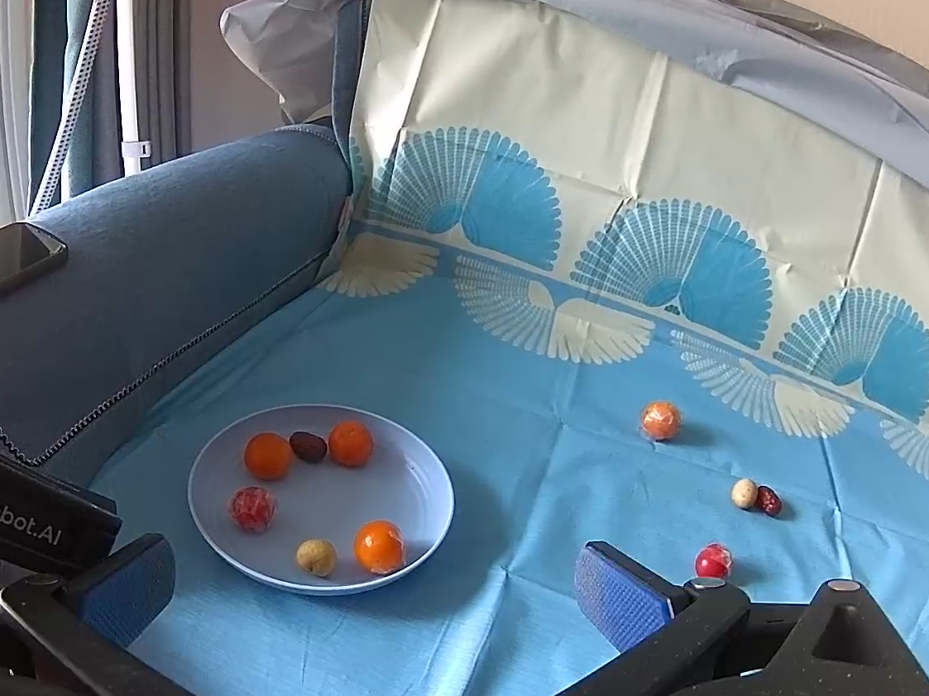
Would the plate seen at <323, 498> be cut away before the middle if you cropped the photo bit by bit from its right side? No
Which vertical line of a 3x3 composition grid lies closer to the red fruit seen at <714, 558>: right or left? Right
